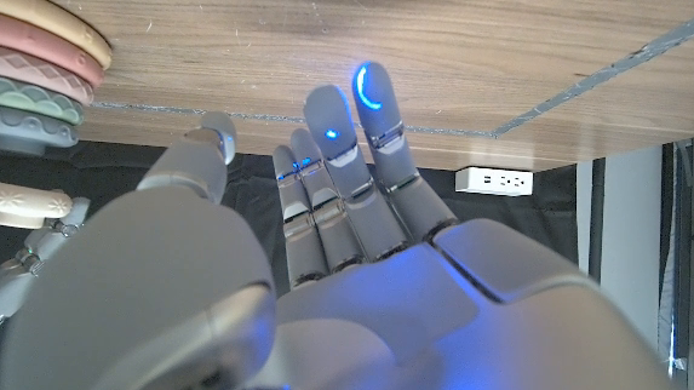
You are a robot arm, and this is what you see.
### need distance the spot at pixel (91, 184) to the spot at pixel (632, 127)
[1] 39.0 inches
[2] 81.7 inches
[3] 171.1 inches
[1]

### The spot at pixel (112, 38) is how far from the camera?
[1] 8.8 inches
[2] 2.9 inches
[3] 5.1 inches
[1]

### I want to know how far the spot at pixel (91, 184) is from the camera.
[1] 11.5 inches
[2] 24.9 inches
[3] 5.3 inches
[2]

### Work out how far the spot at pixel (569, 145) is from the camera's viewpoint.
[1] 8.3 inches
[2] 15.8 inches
[2]

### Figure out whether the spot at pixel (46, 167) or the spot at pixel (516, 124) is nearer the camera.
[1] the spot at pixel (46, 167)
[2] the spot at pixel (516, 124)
[2]

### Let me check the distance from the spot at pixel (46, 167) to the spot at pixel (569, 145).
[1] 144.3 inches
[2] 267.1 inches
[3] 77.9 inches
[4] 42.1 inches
[4]

